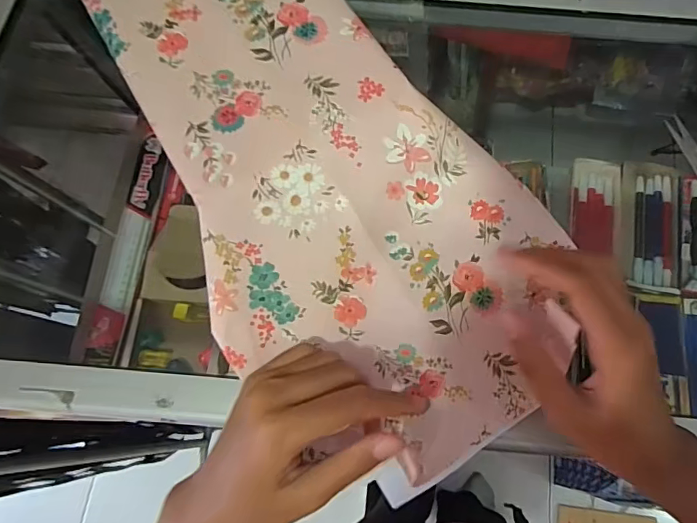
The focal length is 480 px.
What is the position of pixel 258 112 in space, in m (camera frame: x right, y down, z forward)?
(-0.051, -0.091, 0.302)

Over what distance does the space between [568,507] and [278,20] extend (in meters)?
1.302

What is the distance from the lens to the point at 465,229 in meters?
0.295

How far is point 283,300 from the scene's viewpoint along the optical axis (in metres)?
0.300

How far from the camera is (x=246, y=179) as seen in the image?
0.290m

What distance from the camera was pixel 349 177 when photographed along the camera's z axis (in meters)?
0.292

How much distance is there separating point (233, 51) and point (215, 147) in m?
0.067

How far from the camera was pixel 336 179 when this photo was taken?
0.292m

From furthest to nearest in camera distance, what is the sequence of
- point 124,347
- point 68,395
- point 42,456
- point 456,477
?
point 456,477, point 42,456, point 124,347, point 68,395

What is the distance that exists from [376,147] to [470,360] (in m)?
0.144

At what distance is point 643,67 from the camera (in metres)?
1.091

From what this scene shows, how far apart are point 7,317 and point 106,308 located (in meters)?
0.134

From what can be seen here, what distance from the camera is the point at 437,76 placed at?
57.75 inches

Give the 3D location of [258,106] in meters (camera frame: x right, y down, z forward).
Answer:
(-0.051, -0.095, 0.304)

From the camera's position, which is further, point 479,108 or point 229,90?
point 479,108

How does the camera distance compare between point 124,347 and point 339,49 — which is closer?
point 339,49

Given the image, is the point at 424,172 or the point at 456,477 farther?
the point at 456,477

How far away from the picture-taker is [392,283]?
298 mm

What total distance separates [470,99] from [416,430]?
1.410 meters

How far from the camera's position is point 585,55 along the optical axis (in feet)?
3.830

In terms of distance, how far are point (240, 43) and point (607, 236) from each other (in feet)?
1.467

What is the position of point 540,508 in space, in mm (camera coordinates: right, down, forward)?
(494, 630, 1170)

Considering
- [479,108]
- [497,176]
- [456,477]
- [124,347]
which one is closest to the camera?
[497,176]
